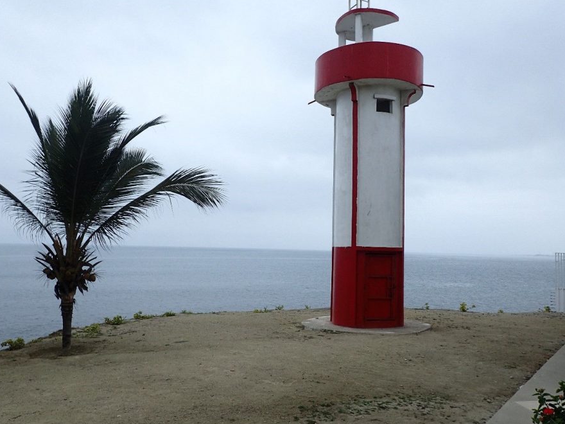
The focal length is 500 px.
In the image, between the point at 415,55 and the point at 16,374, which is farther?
the point at 415,55

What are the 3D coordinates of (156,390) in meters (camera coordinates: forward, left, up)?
(6.26, 1.60, -2.27)

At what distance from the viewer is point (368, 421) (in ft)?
17.3

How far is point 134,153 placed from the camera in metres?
10.7

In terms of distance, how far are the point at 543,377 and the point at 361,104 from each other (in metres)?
7.40

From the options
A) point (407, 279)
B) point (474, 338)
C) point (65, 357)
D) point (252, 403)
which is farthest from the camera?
point (407, 279)

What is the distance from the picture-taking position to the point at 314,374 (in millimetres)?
7141

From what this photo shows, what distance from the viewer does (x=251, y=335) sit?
1104cm

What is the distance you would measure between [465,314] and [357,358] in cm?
829

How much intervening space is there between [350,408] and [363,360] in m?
2.56

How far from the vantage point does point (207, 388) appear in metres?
6.32

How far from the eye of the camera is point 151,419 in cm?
517

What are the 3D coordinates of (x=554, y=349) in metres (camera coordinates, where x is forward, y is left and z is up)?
(9.68, -5.26, -2.65)

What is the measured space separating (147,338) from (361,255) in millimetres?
5245

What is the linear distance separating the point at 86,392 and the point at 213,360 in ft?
7.53

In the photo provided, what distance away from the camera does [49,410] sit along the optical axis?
554 cm

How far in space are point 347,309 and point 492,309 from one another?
24158 mm

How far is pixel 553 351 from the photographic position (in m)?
9.48

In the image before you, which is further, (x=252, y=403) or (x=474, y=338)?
(x=474, y=338)

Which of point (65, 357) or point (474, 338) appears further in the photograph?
point (474, 338)

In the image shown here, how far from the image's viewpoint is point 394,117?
12363mm

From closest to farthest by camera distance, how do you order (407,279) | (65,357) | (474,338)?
(65,357), (474,338), (407,279)

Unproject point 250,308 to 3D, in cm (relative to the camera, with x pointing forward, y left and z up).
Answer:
(3351, 216, -650)
